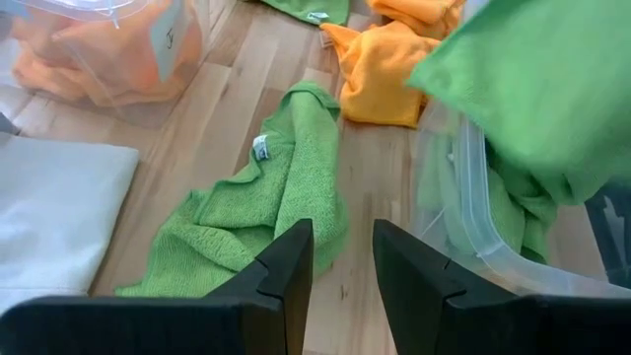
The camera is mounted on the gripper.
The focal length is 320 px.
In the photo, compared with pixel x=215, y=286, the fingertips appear higher.
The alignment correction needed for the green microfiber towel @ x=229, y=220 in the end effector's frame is 9 cm left and 7 cm down.
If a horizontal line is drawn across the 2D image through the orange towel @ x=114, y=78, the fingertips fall below it.
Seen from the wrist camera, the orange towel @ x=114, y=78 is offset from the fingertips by 19 cm left.
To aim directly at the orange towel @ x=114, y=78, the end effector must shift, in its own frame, up.
